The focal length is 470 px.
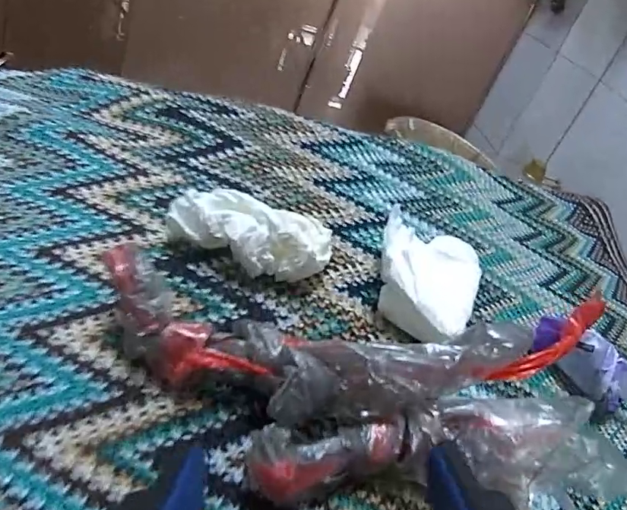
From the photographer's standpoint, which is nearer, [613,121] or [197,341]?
[197,341]

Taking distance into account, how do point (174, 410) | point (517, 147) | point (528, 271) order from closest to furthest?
point (174, 410), point (528, 271), point (517, 147)

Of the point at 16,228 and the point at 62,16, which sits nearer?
the point at 16,228

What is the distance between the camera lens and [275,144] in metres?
0.292

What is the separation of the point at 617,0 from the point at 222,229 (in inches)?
42.48

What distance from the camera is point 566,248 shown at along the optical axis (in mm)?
353

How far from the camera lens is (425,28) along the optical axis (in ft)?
3.316

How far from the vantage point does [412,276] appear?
7.90 inches

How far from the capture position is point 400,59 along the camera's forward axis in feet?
3.494

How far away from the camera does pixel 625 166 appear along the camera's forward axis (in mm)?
812

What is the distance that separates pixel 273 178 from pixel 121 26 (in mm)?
884

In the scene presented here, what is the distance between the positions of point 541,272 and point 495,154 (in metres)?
0.860

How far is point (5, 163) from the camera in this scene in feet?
0.666

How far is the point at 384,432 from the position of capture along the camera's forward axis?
13.7 centimetres

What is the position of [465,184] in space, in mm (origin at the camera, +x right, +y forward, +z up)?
(117, 350, 57)

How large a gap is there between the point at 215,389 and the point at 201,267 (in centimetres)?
6.0

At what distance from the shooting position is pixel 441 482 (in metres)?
0.098

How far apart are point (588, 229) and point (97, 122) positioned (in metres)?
0.417

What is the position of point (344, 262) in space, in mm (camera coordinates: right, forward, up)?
(15, 230, -4)

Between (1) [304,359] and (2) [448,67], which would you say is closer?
(1) [304,359]

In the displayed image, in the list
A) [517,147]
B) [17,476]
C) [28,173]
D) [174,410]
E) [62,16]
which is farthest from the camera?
[517,147]

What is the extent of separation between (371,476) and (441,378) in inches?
1.67

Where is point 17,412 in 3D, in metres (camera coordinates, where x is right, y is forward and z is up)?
(-0.095, 0.121, -0.046)
